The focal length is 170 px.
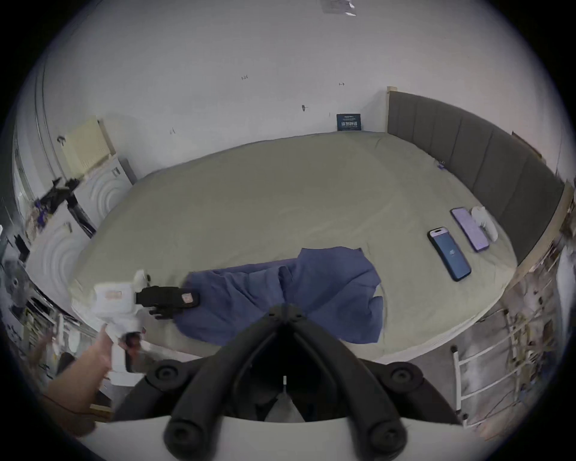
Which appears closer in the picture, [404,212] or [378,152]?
[404,212]

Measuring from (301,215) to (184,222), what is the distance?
15.49 inches

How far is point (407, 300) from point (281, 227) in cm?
33.0

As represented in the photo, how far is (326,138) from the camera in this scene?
911mm

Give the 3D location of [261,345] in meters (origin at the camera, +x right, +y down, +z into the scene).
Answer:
(-0.012, 0.052, 0.066)

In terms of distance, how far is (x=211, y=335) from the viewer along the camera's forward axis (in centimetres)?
24.8

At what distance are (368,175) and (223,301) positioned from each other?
58.2 cm

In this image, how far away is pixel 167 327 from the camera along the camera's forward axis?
27.3 cm

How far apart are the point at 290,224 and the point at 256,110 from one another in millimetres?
945

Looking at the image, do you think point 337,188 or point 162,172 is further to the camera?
point 162,172

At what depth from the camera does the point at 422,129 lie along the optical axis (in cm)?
57.3

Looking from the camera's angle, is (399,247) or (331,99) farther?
(331,99)

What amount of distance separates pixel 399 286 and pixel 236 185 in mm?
615

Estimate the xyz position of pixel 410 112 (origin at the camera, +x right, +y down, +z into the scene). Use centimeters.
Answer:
(66.6, -64.2, 61.5)

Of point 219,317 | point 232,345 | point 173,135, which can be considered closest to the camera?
point 232,345

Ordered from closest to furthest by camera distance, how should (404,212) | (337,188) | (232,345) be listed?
(232,345) < (404,212) < (337,188)

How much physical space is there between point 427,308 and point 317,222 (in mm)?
319

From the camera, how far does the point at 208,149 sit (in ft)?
3.59

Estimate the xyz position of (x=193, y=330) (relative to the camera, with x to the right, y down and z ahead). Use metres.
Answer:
(-0.177, 0.187, 0.253)

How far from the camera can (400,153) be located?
626 millimetres

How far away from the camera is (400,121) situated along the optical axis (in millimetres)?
731

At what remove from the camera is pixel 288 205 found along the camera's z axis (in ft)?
1.60

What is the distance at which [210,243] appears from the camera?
42.1 centimetres
